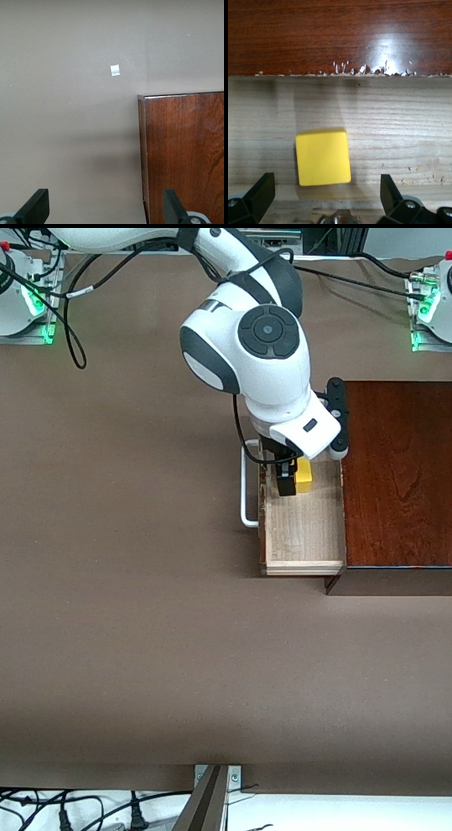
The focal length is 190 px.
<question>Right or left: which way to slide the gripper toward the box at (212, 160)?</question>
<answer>right</answer>
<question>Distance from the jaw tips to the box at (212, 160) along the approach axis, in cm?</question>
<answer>roughly 21.3cm</answer>
